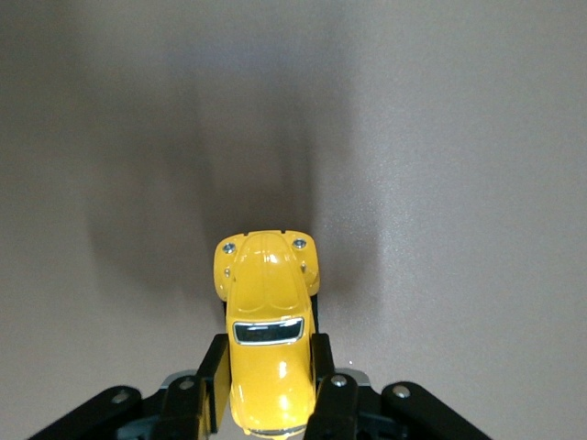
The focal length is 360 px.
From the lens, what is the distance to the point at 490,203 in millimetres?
161

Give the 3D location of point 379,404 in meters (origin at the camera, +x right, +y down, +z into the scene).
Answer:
(0.026, 0.057, 0.110)

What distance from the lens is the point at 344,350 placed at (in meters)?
0.178

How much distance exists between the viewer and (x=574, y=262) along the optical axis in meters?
0.165

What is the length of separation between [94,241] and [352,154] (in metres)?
0.130

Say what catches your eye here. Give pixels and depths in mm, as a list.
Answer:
- car (266, 321): 137 mm

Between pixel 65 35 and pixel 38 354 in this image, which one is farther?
pixel 38 354

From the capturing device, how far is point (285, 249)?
0.147 m

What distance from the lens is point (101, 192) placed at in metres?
0.167

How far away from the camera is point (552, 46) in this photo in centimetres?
14.8

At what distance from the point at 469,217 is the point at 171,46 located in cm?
15.4

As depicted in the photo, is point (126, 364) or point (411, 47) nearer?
point (411, 47)

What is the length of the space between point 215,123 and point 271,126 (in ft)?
0.082

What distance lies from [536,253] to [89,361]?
0.227 metres

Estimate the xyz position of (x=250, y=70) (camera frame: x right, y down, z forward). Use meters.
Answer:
(-0.020, -0.066, 0.154)

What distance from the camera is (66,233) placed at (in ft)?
0.559

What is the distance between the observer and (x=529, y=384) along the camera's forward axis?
0.178 m

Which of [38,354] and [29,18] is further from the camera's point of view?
[38,354]
